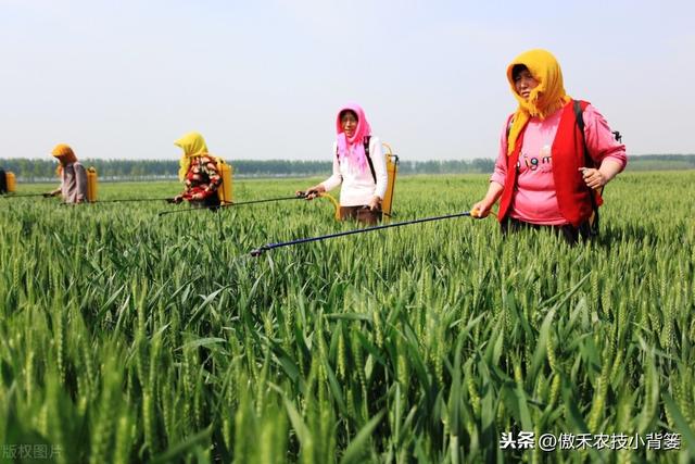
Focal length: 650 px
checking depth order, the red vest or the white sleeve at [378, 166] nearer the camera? It looks like the red vest is nearer.
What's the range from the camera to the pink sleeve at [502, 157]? I'd estimate 317 centimeters.
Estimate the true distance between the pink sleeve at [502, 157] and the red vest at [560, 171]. That's roughly 41 centimeters.
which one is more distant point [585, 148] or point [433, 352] Point [585, 148] lies farther out.
